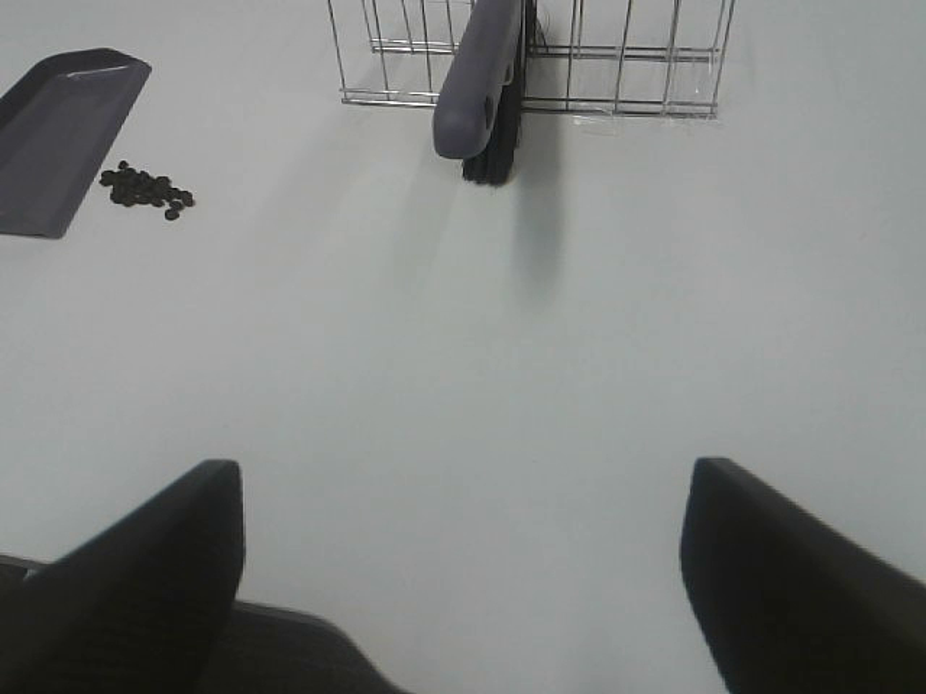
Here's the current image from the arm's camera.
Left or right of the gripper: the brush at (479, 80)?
right
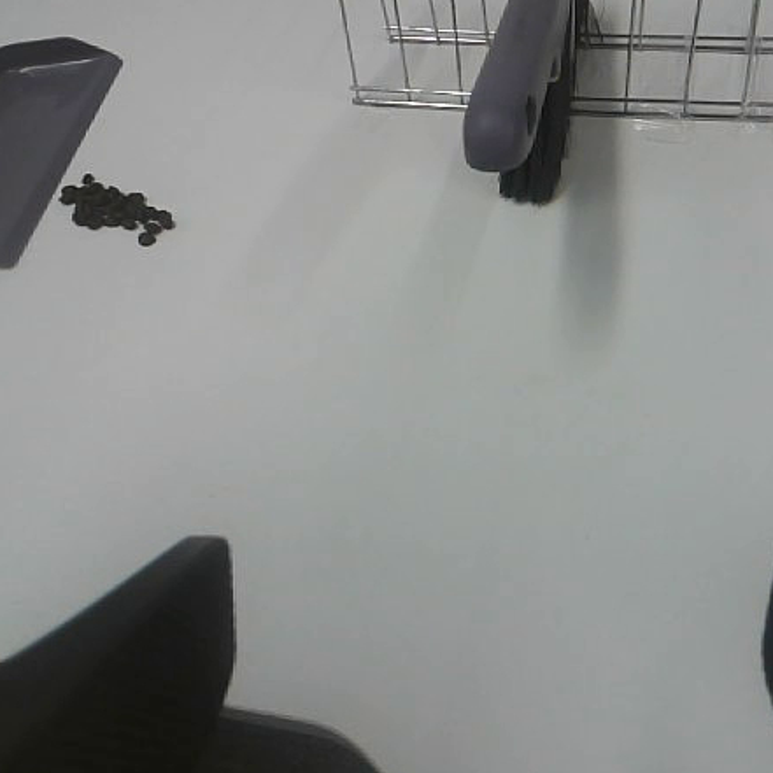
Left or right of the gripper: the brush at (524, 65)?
right
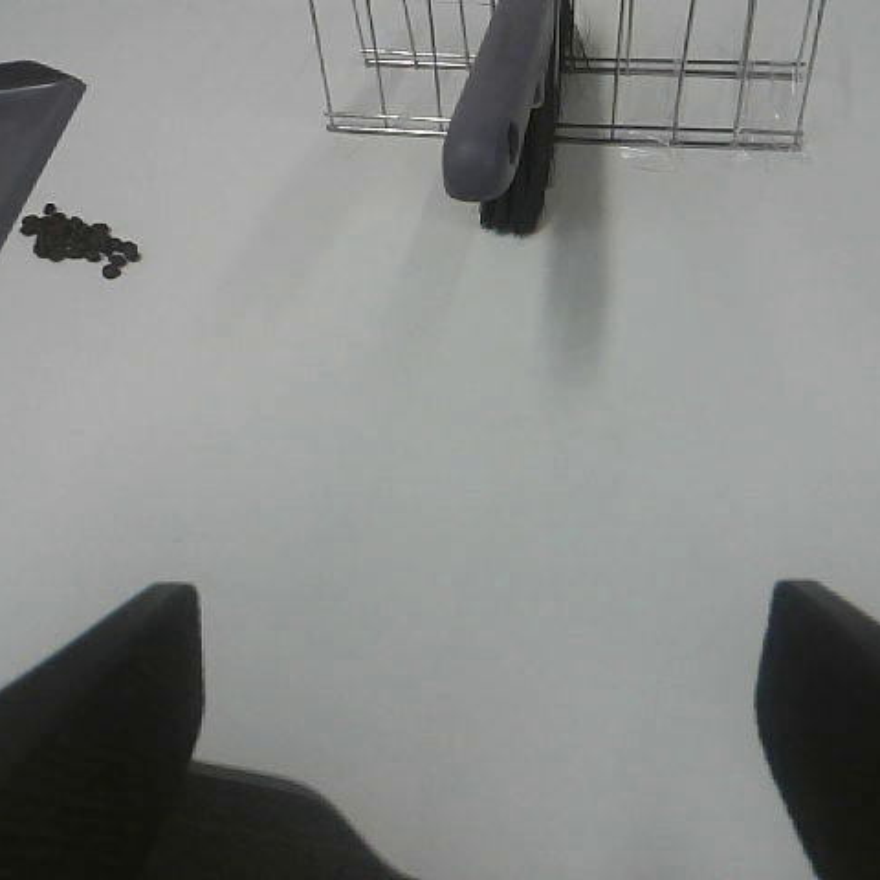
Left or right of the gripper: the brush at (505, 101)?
right
